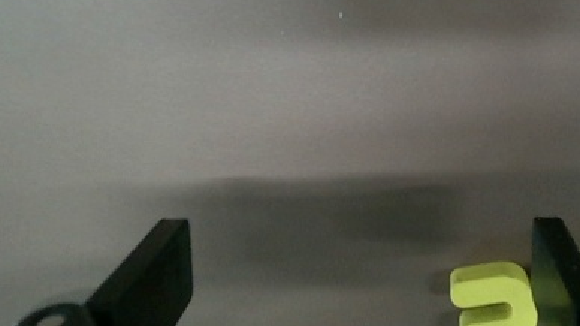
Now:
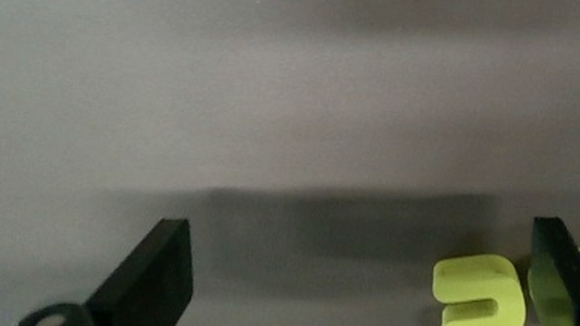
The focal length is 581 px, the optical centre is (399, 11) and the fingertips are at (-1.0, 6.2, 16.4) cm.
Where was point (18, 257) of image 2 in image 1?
[32, 253]
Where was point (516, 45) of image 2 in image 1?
[515, 46]
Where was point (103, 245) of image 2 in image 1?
[117, 239]
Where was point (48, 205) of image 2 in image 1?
[61, 203]
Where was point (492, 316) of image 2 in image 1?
[506, 318]
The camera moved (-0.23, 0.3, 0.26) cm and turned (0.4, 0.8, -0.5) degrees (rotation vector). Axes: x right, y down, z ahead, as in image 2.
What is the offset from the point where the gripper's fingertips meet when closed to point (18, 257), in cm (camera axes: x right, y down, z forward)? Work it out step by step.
Same point in image 1: (32, 253)
Lens distortion: small
Without the rotation = (32, 253) rotated by (-0.4, -0.8, 0.5) degrees = (17, 257)
Shift in x = 17 - 18 = -1 px, too small to triangulate
Estimated depth ≈ 17.3 cm
Right of the camera ≈ -11.5 cm
Down from the camera ≈ 7.4 cm
Offset = (right, down, depth) - fingertips = (-11.5, 7.4, 17.3) - (-1.0, 6.2, 16.4) = (-10.5, 1.2, 0.9) cm
Would the fingertips close on that exact spot? no
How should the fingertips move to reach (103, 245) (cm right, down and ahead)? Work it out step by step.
Same point in image 1: (117, 239)
Lens distortion: small
Without the rotation = (117, 239) rotated by (-0.4, -0.8, 0.5) degrees = (104, 243)
Shift in y = 243 - 245 = -2 px, too small to triangulate
Estimated depth ≈ 17.0 cm
Right of the camera ≈ -8.7 cm
Down from the camera ≈ 7.0 cm
Offset = (right, down, depth) - fingertips = (-8.7, 7.0, 17.0) - (-1.0, 6.2, 16.4) = (-7.7, 0.8, 0.6) cm
Would the fingertips close on that exact spot? no
